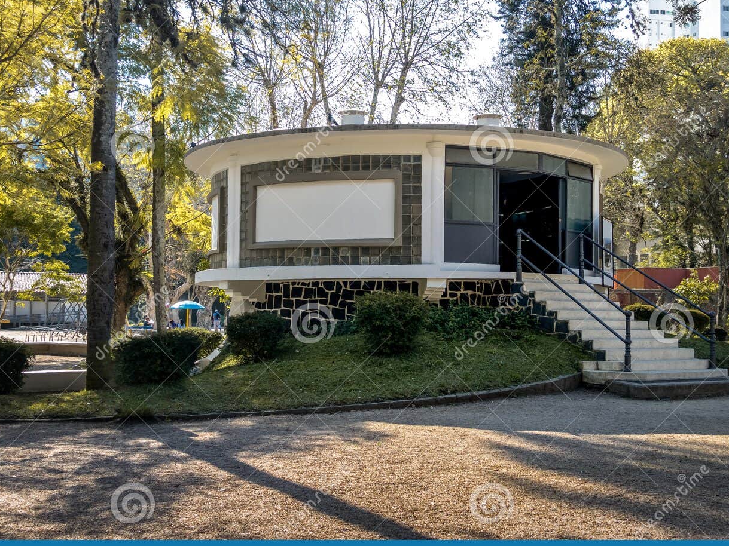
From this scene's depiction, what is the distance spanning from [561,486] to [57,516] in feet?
11.2

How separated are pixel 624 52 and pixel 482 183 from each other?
42.1 feet

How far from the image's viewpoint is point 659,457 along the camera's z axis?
6.35 metres

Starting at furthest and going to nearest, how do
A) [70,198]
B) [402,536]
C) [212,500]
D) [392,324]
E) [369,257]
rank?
[70,198] → [369,257] → [392,324] → [212,500] → [402,536]

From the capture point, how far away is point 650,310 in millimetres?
17074

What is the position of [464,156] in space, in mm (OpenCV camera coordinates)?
(1857, -2163, 13970)

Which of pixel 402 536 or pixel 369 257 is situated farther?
pixel 369 257

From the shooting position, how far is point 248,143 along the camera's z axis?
1435 cm

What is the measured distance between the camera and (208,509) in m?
5.12

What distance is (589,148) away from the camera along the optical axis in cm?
1491

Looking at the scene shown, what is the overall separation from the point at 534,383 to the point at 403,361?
2.00 m

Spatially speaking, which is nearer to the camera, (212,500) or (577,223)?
(212,500)

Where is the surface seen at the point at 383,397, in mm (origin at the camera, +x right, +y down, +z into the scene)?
(263, 1681, 10303)

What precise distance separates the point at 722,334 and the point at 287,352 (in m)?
10.3

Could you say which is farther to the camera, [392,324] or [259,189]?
[259,189]

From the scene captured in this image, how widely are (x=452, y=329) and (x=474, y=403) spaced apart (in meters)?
2.84

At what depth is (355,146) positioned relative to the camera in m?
13.9

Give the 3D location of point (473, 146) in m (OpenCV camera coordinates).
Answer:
(2.04, -2.36, 13.96)

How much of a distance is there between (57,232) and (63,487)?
18715mm

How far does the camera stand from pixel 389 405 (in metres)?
10.1

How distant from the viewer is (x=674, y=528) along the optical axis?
14.5ft

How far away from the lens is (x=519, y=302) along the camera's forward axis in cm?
1393

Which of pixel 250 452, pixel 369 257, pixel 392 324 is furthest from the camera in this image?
pixel 369 257
